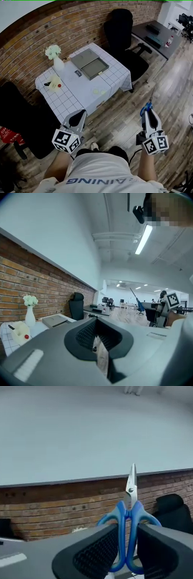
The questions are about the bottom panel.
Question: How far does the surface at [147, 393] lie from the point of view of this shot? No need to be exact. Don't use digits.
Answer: one thousand four hundred twenty millimetres

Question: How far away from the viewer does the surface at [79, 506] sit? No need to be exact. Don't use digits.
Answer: nine hundred eighty-one millimetres

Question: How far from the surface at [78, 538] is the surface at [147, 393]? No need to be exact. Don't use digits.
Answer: two thousand two hundred ninety-three millimetres

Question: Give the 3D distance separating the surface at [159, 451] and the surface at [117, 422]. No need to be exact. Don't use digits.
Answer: five hundred ninety-eight millimetres

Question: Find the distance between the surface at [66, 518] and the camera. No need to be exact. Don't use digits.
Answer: nine hundred forty-seven millimetres

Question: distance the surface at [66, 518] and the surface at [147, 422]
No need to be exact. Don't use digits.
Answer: one thousand four hundred forty-seven millimetres

